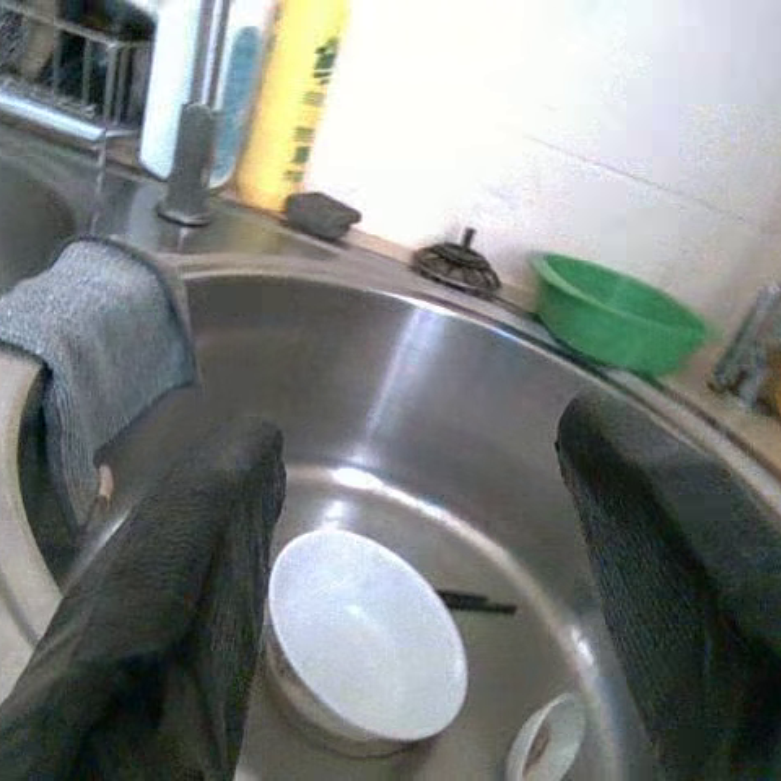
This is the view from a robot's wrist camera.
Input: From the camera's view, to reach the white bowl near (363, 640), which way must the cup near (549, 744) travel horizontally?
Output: Left
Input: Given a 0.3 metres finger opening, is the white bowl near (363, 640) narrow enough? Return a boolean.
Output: True
